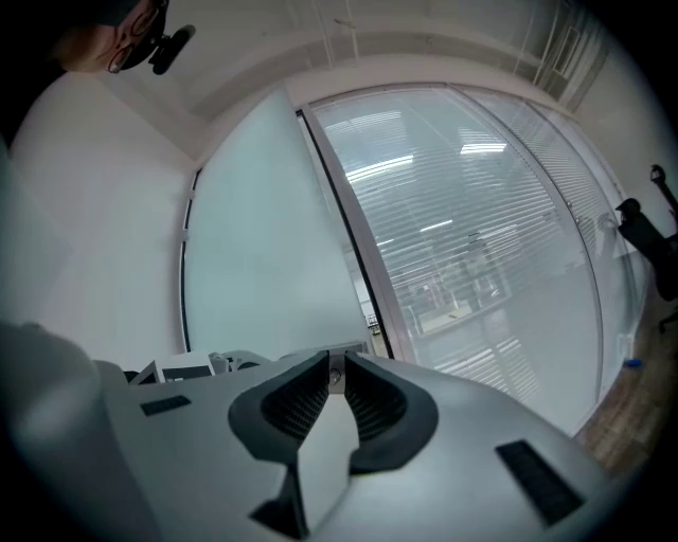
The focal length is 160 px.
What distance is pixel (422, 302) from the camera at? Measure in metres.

0.415 metres

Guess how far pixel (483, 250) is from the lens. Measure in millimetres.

401 millimetres

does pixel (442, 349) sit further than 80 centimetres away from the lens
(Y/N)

N

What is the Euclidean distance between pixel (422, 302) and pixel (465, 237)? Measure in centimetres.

25.4 centimetres

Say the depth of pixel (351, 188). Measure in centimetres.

51.5 centimetres

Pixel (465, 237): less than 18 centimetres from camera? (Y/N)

N

